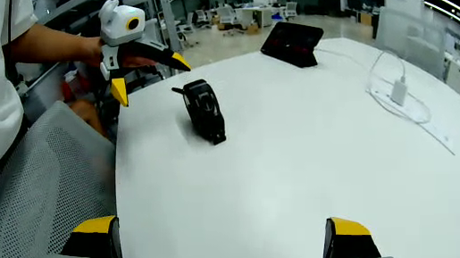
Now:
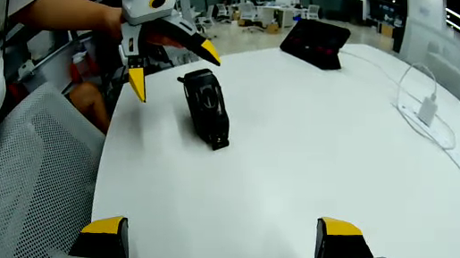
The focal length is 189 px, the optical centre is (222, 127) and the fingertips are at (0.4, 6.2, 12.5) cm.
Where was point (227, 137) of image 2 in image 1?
[224, 133]
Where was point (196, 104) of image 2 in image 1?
[196, 108]
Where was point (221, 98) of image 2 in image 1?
[216, 102]
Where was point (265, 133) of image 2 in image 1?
[255, 127]
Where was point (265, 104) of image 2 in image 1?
[252, 104]
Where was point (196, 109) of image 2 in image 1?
[197, 113]
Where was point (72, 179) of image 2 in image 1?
[91, 186]
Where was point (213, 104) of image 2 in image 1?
[210, 107]
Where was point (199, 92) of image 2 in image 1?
[198, 99]
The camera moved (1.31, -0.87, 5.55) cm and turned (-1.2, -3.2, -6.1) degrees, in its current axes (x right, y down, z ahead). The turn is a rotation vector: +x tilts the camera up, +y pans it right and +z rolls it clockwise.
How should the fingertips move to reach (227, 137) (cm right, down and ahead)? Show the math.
In image 1: (224, 133)
Lens distortion: small
Corrected for the turn = (224, 133) rotated by (1.2, 3.2, 6.1) degrees = (234, 130)
Disparity in x = 234 - 227 = 7 px, too small to triangulate
Estimated depth: about 25.4 cm
Right of the camera = (x - centre x) * depth / focal length = (227 - 222) * 25.4 / 189 = 0.7 cm
Down from the camera = (y - centre y) * depth / focal length = (137 - 127) * 25.4 / 189 = 1.3 cm
Offset = (right, down, depth) - fingertips = (0.7, 1.3, 25.4) - (0.4, 6.2, 12.5) = (0.3, -4.9, 12.9) cm
Between the fingers? no
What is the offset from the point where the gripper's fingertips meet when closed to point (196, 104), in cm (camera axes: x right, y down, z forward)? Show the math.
In image 1: (196, 108)
Lens distortion: small
Corrected for the turn = (196, 108) rotated by (1.2, 3.2, 6.1) degrees = (209, 102)
Disparity in x = 209 - 196 = 13 px
Pixels from centre = 209 - 222 = -13 px
Depth = (focal length * move right - pixels from centre * move ahead) / disparity = (189 * 1.31 - (-13) * 5.55) / 13 = (247.59 - (-72.15)) / 13 = 319.74 / 13 = 24.6 cm
Right of the camera: about -3.5 cm
Down from the camera: about -3.1 cm
Offset = (right, down, depth) - fingertips = (-3.5, -3.1, 24.6) - (0.4, 6.2, 12.5) = (-3.9, -9.3, 12.1) cm
Between the fingers? no
